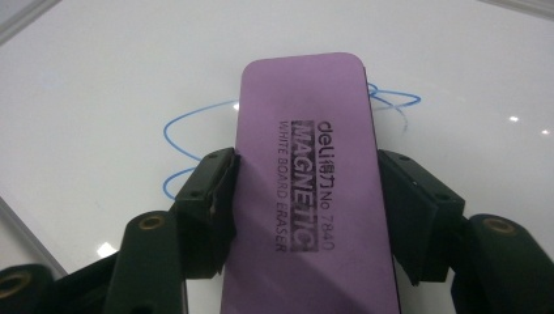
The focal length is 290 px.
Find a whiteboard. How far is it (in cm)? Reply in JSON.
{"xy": [114, 67], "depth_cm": 17.2}
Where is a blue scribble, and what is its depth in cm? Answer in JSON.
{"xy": [378, 94], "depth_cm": 14.0}
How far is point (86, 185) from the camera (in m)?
0.140
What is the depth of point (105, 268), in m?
0.061
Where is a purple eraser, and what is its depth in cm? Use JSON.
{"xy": [309, 266], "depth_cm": 7.5}
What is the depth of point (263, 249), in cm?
7.8
